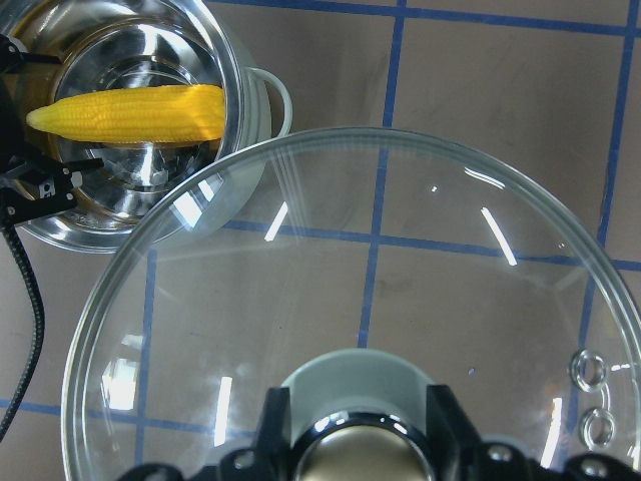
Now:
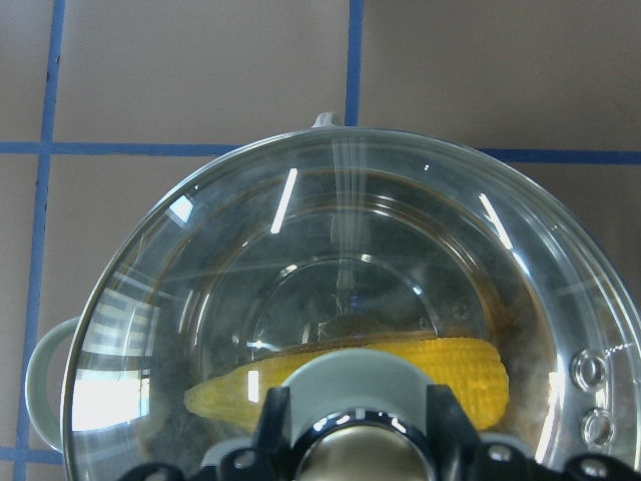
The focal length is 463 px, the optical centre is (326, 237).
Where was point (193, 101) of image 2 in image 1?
out of view
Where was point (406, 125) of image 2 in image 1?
out of view
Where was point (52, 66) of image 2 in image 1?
out of view
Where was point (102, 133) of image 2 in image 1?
out of view
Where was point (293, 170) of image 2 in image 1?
out of view
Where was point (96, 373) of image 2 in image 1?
out of view
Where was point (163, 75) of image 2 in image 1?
out of view
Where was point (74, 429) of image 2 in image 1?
out of view
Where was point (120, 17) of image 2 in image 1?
out of view
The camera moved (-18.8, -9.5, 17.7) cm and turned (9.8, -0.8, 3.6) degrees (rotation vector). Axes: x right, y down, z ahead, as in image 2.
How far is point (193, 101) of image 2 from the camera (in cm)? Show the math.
Same point in image 1: out of view, so can't triangulate
Depth ≈ 36.3 cm
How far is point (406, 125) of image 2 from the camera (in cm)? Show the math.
Same point in image 1: out of view, so can't triangulate
Depth ≈ 35.0 cm
